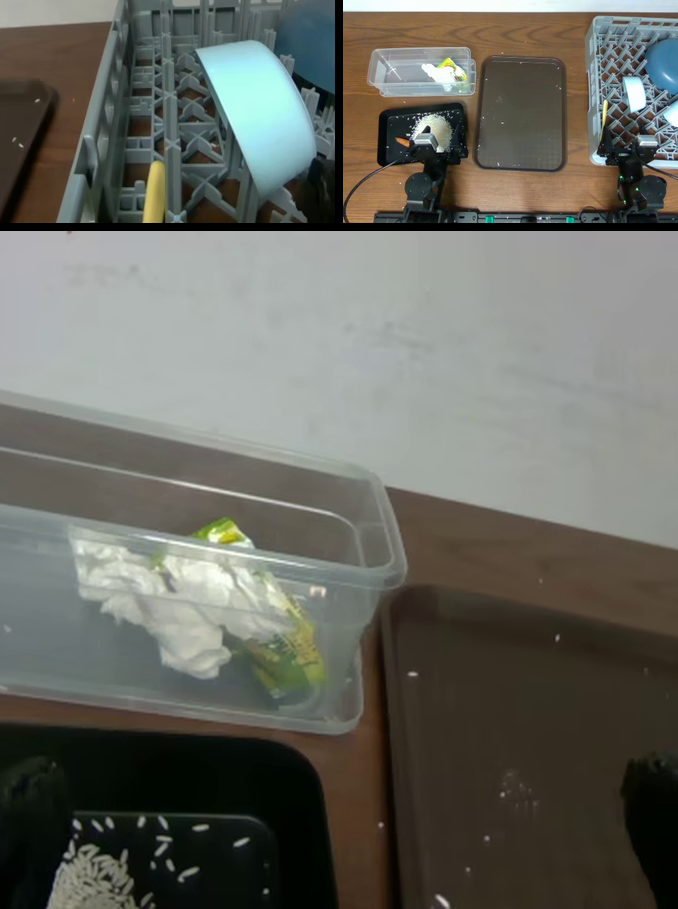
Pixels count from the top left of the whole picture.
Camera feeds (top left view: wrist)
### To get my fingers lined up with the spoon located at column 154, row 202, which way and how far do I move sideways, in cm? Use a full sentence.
Centering the tool tip on the spoon located at column 154, row 202 calls for a sideways translation of 1.3 centimeters to the right.

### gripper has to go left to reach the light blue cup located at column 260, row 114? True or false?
False

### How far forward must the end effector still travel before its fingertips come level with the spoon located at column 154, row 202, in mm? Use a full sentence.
Along the tool axis, the spoon located at column 154, row 202 sits beyond the tool tip by 109 millimeters.

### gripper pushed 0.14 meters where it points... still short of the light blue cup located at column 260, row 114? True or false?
False

